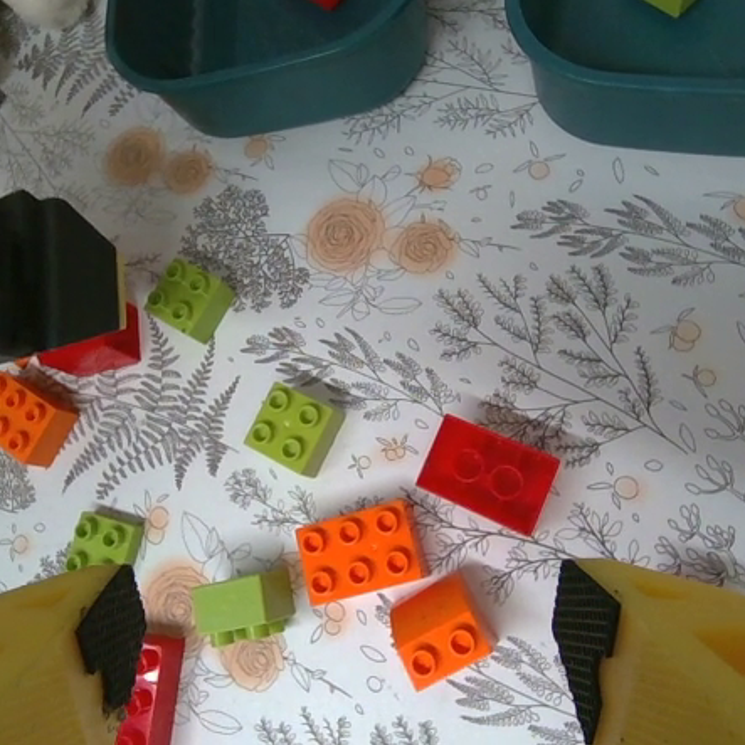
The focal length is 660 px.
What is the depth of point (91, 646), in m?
0.077
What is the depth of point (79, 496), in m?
0.333
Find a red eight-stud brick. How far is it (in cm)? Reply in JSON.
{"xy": [488, 471], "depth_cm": 25.6}
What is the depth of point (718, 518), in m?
0.247
